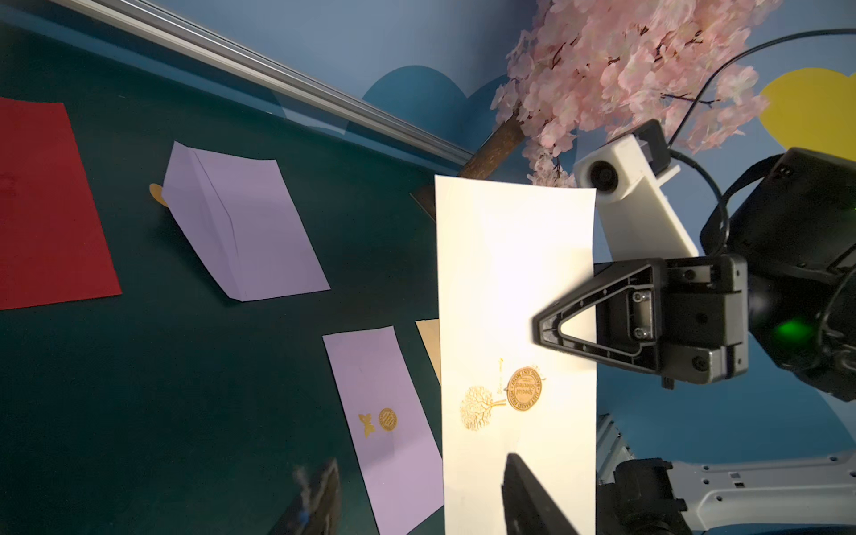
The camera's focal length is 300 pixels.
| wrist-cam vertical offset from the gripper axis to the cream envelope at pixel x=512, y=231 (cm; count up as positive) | 4.2 |
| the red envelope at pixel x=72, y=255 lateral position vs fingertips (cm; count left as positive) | 29.4 |
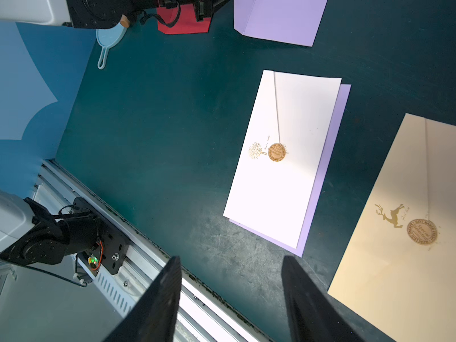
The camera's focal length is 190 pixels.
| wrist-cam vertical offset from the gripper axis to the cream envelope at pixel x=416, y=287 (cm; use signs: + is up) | -11.8 |
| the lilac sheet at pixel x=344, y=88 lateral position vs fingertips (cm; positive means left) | -15.6 |
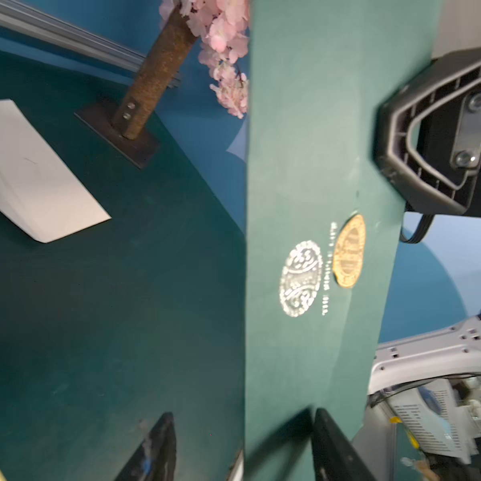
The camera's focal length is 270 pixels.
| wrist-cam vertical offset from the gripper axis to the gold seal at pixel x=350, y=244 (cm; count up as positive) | 5.0 |
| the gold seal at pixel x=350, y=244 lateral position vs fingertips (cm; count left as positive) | -3.7 |
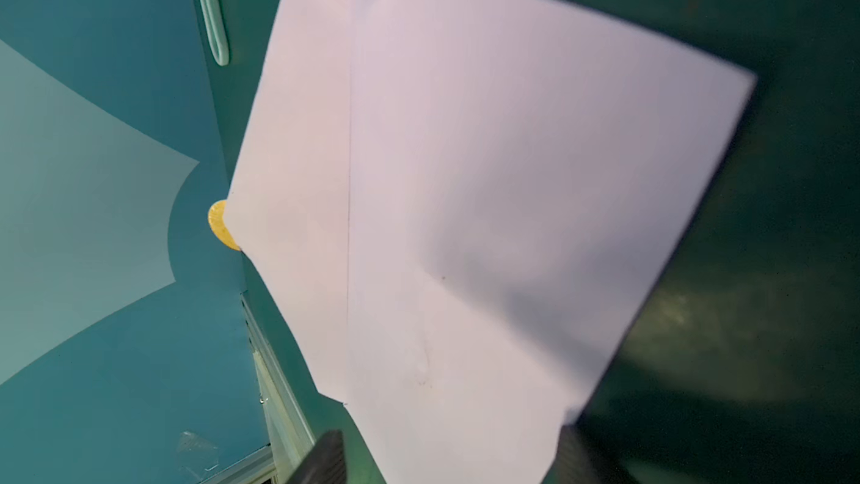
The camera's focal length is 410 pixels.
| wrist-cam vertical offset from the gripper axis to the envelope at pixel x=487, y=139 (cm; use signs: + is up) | 6.2 |
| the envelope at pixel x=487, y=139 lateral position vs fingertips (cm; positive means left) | -0.9 |
